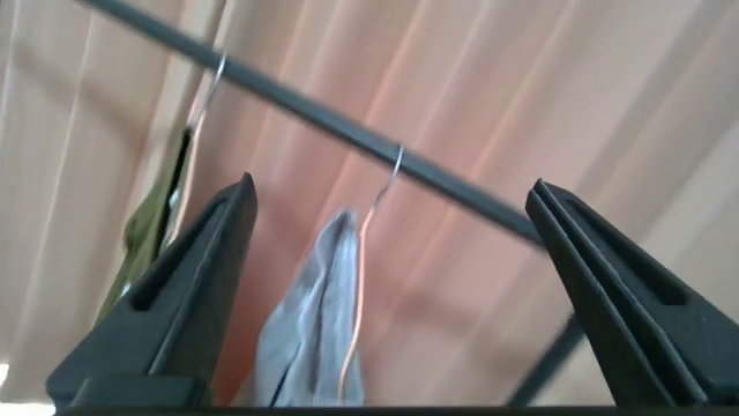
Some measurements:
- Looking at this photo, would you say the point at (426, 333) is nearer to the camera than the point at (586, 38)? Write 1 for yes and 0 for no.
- 0
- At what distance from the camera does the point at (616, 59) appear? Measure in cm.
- about 51.6 centimeters
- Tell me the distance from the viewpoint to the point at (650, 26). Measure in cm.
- about 49.8 centimeters
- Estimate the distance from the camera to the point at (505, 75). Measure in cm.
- about 53.9 centimeters
